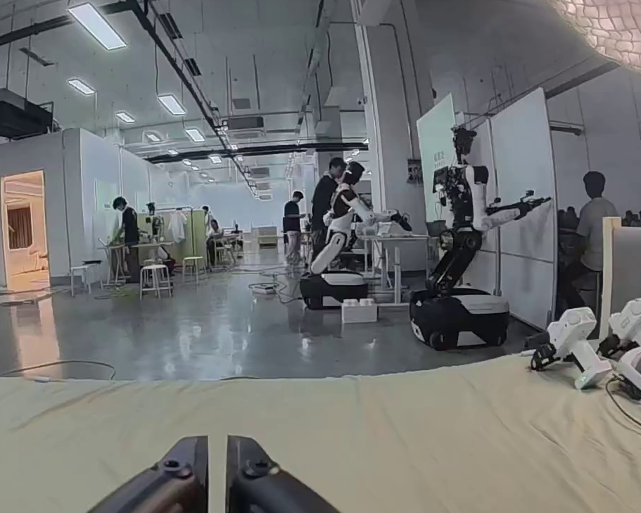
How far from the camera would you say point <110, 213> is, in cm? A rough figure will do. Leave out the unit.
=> 653
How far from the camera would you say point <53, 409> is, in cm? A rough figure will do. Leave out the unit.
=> 71
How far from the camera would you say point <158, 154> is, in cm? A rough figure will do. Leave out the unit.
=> 692
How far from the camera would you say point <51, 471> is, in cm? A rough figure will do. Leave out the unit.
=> 48
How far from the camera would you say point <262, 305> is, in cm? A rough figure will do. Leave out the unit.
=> 443
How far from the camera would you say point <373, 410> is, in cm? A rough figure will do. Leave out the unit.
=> 79
